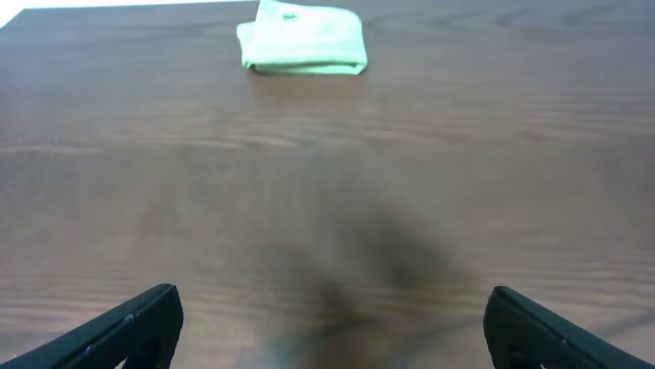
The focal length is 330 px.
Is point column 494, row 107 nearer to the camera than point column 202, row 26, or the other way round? point column 494, row 107
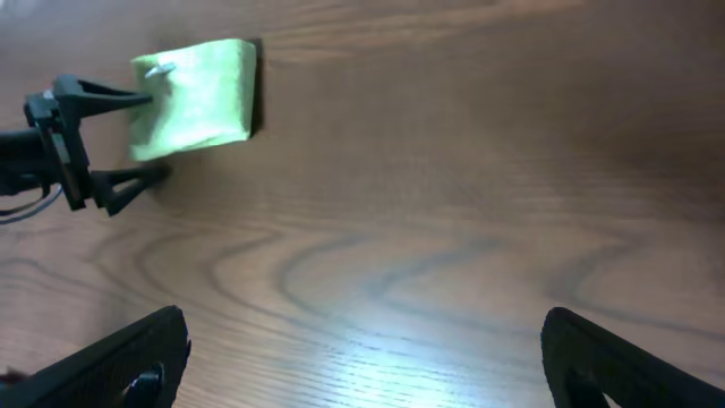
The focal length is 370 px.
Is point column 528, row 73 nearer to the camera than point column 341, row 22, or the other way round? point column 528, row 73
